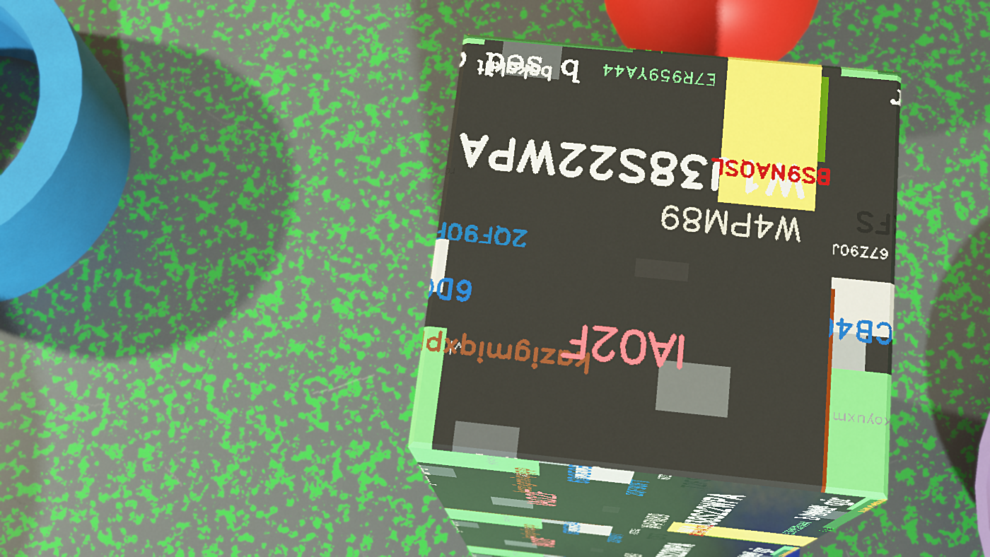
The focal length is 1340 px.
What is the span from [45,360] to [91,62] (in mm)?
94

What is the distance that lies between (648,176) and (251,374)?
230mm

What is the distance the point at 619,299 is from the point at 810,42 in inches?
10.27

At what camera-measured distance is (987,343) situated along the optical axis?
0.410 metres

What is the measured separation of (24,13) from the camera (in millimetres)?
402

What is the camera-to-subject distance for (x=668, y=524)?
0.848ft

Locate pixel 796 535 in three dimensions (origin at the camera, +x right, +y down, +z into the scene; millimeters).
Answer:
(57, 48, 251)

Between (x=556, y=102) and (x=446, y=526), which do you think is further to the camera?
(x=446, y=526)

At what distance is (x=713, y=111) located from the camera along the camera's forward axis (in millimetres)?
218

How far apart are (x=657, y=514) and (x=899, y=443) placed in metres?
0.182

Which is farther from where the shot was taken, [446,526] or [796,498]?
[446,526]

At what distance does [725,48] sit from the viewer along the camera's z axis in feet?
1.295

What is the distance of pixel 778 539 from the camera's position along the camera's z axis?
0.855 feet

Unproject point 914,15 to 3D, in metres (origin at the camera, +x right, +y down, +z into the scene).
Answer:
(0.139, -0.087, 0.444)

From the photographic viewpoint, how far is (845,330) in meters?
0.206

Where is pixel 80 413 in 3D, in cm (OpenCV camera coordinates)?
(-12.8, 4.2, 41.5)

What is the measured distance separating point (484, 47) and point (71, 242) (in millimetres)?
238

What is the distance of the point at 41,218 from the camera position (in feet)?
1.298

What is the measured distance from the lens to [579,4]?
0.450 m
